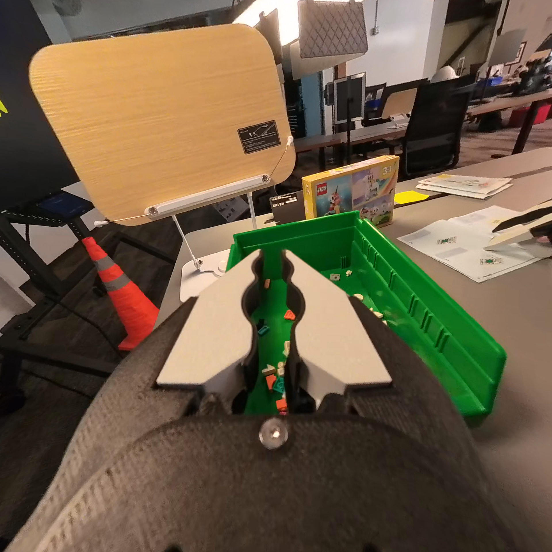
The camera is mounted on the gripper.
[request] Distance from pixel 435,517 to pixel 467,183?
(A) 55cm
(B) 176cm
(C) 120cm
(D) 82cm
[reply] D
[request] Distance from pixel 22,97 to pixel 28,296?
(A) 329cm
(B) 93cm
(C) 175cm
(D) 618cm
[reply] C
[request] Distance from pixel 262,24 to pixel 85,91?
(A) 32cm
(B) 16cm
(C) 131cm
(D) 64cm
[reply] A
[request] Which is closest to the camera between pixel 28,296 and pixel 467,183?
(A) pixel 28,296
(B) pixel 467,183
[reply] B
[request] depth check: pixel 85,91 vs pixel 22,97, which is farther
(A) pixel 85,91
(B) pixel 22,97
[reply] B
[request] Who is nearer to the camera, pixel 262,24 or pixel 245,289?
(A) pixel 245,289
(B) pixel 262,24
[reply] A
